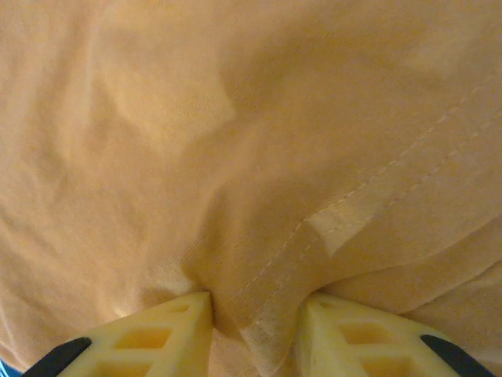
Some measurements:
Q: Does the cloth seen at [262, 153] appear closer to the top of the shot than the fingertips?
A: yes
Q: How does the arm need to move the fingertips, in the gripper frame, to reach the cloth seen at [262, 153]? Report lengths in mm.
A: 2 millimetres right, 46 millimetres up and 7 millimetres forward
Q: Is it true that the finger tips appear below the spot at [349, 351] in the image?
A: no
